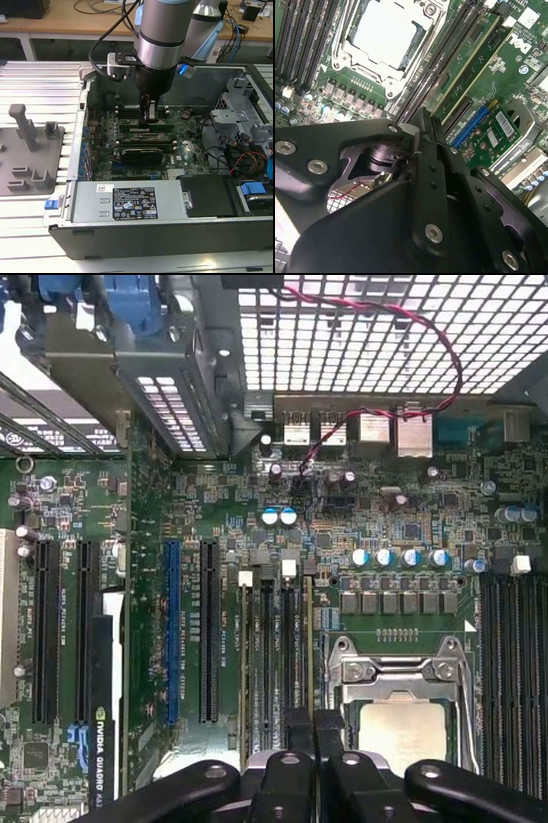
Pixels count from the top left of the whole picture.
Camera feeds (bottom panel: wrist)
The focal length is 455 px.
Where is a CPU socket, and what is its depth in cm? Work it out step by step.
Pixel: (399, 702)
Opposite edges: (330, 708), (473, 701)
Apparent span = √((473 - 330)² + (708 - 701)²) = 143 px
True span ≈ 7.4 cm
Depth = focal length × true span / apparent span = 455 × 7.4 / 143 = 23.5 cm
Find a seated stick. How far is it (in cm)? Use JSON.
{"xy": [309, 650], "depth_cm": 22.7}
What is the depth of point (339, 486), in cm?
23.4
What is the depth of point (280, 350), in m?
0.16
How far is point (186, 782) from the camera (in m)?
0.10
